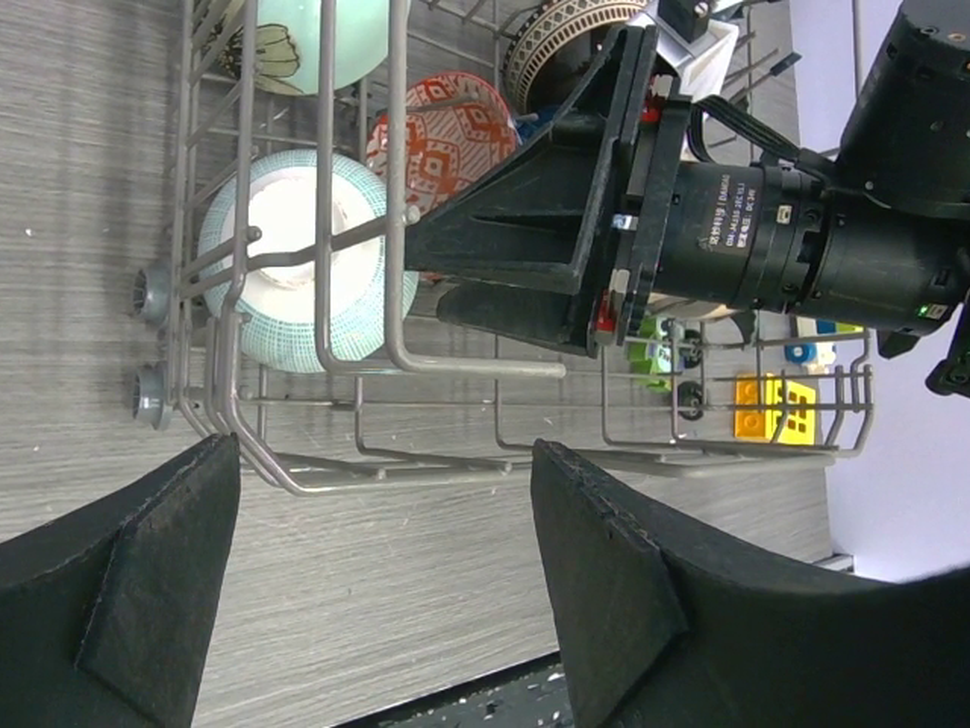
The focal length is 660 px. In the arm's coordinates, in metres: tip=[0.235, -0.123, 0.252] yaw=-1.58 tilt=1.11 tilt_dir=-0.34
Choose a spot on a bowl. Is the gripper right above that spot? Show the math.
Bowl: at (275, 302)
Going straight down, the gripper lands at: (137, 453)
Offset right in the image ≈ 0.031 m
Offset up in the image ≈ 0.065 m
Image right, in the arm's axes = (cos(yaw), sin(yaw)) = (cos(-1.58), sin(-1.58)) = (-0.009, -1.000)
Image up, in the arm's axes = (-sin(yaw), cos(yaw)) = (1.000, -0.009)
Move = offset right × image right + offset up × image up = 0.031 × (-0.009, -1.000) + 0.065 × (1.000, -0.009) = (0.065, -0.032) m
New position = tip + move = (0.235, -0.123) + (0.065, -0.032) = (0.300, -0.155) m
Length of the move = √(0.065² + (-0.032)²) = 0.072 m
Lined up (within 0.02 m)? 0.072 ≥ 0.02, so no
